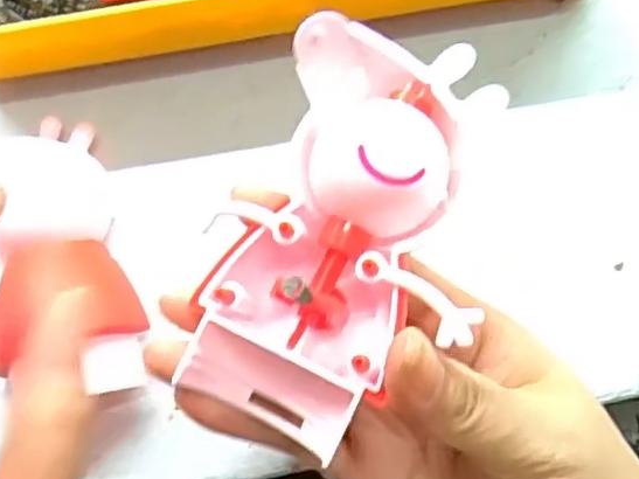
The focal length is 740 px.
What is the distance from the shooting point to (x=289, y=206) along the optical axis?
186 millimetres

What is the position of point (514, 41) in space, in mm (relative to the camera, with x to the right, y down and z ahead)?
(73, -74, 274)

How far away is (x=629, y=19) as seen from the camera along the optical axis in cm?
27.6

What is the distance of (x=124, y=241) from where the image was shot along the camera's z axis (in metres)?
0.257

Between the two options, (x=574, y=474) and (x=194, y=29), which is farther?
(x=194, y=29)

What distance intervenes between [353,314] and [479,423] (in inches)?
1.64

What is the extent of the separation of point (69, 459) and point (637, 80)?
22.9 cm

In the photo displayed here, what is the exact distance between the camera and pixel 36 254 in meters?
0.244

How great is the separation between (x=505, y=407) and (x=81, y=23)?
7.17 inches

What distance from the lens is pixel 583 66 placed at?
0.898 ft

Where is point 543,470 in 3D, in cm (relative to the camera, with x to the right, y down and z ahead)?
(5.5, 5.7, 18.2)

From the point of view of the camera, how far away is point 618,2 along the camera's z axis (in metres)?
0.278

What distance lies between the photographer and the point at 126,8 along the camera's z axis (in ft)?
0.812

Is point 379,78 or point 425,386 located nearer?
point 425,386

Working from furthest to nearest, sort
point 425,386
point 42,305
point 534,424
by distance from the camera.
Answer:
point 42,305, point 534,424, point 425,386

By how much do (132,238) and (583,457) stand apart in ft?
0.526

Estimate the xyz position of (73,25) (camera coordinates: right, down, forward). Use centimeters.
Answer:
(-8.3, -7.2, 24.6)

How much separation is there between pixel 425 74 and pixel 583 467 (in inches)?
4.19

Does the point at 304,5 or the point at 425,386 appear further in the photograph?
the point at 304,5

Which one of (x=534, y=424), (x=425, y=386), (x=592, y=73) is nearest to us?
(x=425, y=386)

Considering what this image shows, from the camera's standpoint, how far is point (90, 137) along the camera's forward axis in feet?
0.874

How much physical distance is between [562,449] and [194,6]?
0.181 metres

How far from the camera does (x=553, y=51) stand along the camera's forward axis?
27.4 cm
